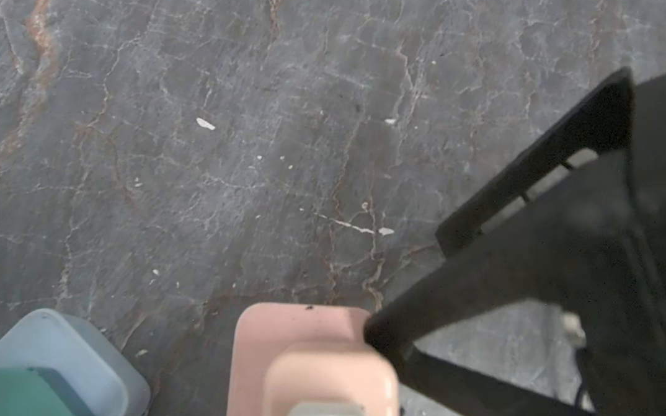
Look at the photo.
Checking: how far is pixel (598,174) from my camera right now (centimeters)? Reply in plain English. Measured from the camera, pixel (598,174) is 6.8 centimeters away.
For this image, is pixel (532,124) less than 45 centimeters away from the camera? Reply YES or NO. YES
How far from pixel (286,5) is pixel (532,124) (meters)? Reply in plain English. The distance of pixel (532,124) from pixel (286,5) is about 0.129 meters.
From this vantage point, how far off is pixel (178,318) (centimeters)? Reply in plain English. Seen from the camera, pixel (178,318) lies at a depth of 15.9 centimeters.
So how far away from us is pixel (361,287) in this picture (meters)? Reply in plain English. Looking through the camera, pixel (361,287) is about 0.168 meters away.
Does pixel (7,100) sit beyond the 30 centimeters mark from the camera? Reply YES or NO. NO
